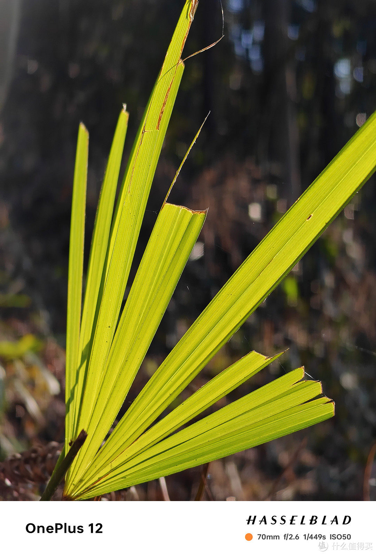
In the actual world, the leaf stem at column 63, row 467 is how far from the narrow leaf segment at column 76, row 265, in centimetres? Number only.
12
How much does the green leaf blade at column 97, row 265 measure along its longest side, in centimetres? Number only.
21
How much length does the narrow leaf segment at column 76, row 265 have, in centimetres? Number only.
21
